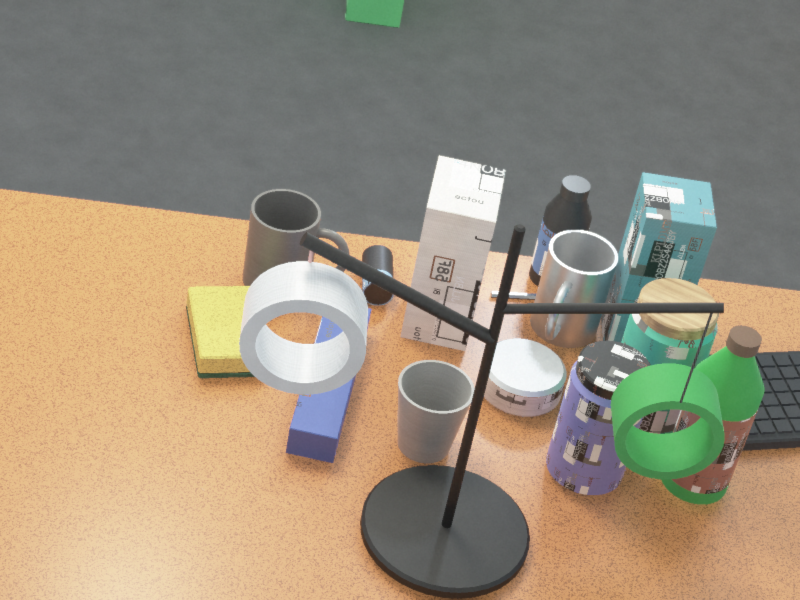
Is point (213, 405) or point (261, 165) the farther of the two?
point (261, 165)

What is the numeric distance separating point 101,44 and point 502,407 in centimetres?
208.9

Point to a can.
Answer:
(525, 378)

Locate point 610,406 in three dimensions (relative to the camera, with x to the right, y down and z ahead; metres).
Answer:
(0.191, 0.097, 1.675)

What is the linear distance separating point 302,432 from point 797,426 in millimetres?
508

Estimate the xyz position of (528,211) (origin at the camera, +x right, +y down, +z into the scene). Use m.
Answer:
(0.242, -0.167, 3.481)

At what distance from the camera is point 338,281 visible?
1.483 m

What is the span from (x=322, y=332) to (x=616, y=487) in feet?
1.067

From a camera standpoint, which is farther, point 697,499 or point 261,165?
point 261,165

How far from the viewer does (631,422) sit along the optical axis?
1.588 meters

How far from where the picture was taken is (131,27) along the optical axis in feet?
12.309

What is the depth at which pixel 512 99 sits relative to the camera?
3.765m

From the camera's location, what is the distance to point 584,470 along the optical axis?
172.8 cm

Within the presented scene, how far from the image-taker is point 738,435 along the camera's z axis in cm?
171.5

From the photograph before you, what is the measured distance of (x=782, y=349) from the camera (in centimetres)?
196.8

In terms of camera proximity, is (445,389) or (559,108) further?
(559,108)

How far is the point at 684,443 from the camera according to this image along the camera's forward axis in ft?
5.397

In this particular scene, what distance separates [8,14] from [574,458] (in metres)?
2.325

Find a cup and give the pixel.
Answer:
(431, 408)
